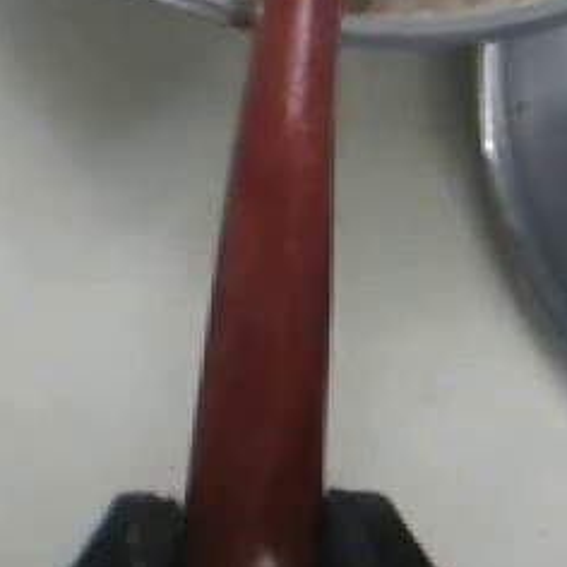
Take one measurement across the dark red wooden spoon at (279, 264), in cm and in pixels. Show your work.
True span ≈ 1.0 cm
Endpoints: (219, 260), (329, 269)
Span in the image = sqrt((329 - 219)^2 + (269 - 260)^2) = 110 px
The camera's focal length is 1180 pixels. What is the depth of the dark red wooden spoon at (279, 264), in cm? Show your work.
Distance = focal length * true span / span in the image = 1180 * 1.0 / 110 = 10.7 cm
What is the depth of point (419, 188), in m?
0.201
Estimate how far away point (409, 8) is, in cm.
12.7
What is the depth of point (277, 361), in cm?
10.7
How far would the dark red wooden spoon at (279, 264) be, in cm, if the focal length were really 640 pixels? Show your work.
Distance = focal length * true span / span in the image = 640 * 1.0 / 110 = 5.8 cm
